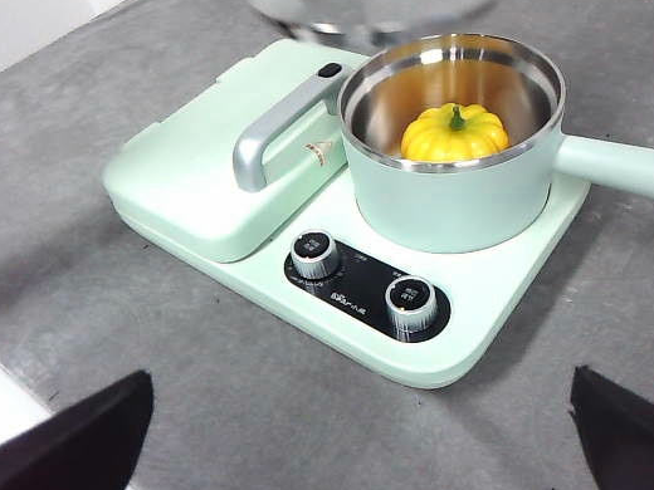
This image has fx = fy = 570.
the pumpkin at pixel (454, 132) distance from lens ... 42 centimeters.
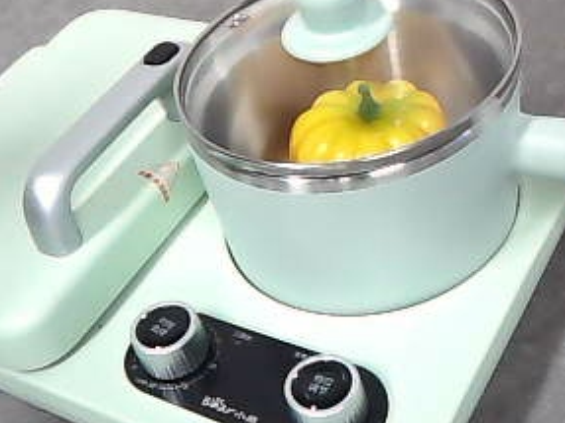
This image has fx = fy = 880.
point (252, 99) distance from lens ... 45 centimeters.
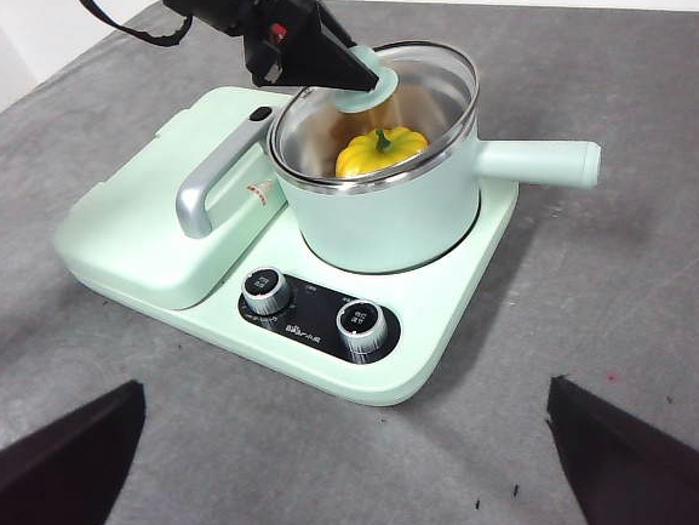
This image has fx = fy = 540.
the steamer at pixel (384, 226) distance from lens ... 38 centimeters.
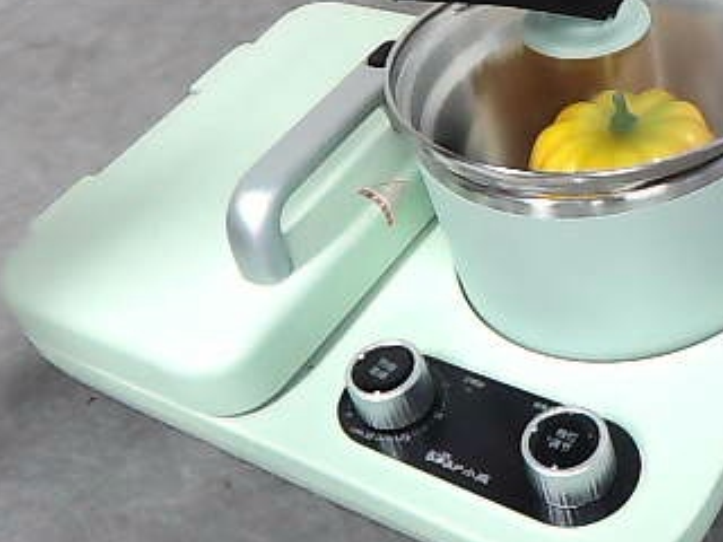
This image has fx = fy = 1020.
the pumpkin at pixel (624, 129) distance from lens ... 43 centimeters.
